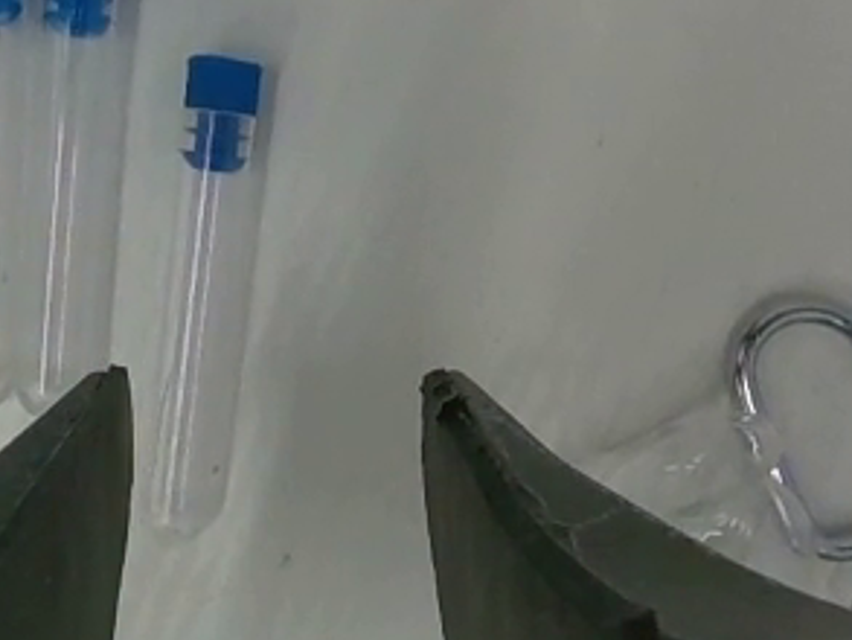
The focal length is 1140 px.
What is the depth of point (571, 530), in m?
0.091
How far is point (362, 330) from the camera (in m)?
0.203
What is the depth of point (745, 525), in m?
0.203
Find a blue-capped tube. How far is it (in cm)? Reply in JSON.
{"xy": [216, 225], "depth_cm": 20.2}
